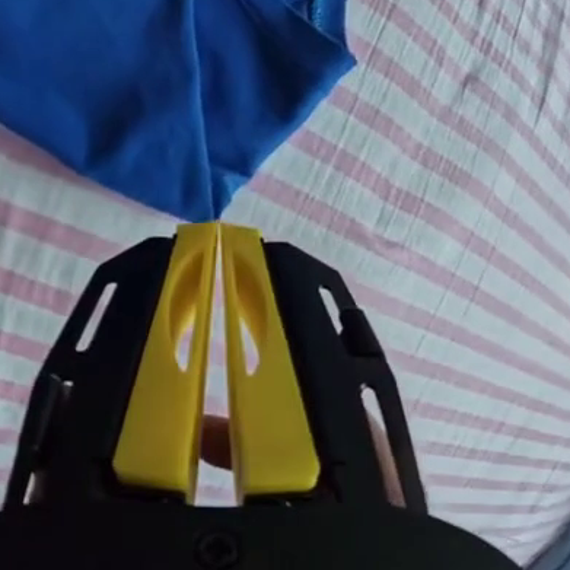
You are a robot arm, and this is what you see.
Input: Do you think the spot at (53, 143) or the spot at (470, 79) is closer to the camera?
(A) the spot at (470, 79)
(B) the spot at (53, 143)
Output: B
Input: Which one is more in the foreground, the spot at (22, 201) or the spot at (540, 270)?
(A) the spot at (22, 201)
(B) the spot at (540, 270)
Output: A
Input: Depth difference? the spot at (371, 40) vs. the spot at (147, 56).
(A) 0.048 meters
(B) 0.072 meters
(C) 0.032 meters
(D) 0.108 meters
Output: A
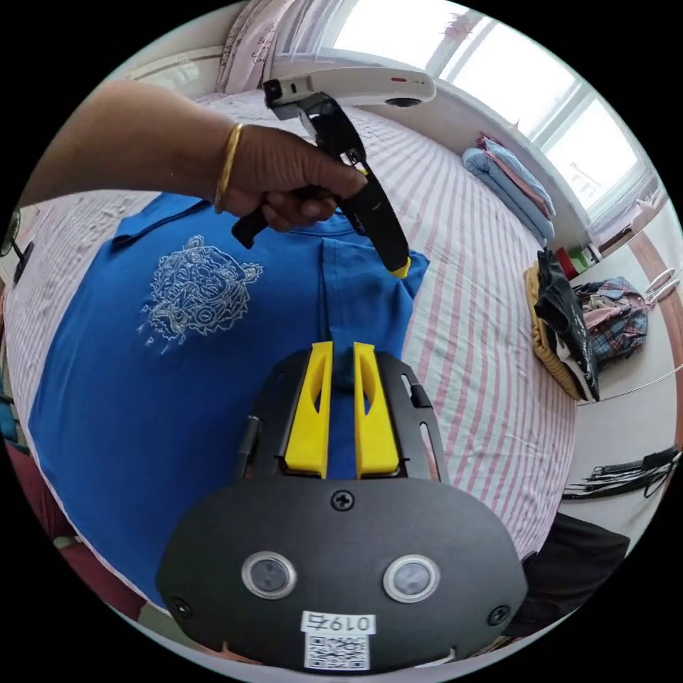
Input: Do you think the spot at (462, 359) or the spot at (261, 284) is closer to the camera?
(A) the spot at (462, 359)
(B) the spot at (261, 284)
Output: B
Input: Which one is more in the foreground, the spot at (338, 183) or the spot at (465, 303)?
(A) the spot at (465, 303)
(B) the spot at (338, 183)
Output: B
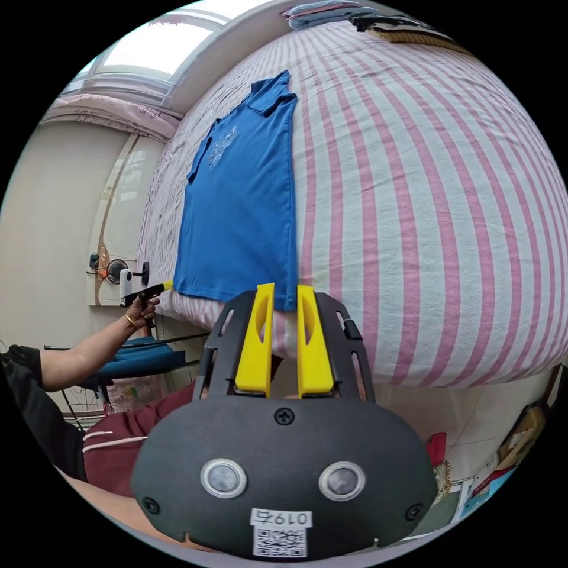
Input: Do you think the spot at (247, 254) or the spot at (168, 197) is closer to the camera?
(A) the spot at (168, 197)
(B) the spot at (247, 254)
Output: B
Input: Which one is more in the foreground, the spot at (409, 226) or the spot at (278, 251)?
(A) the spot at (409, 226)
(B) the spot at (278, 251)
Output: A
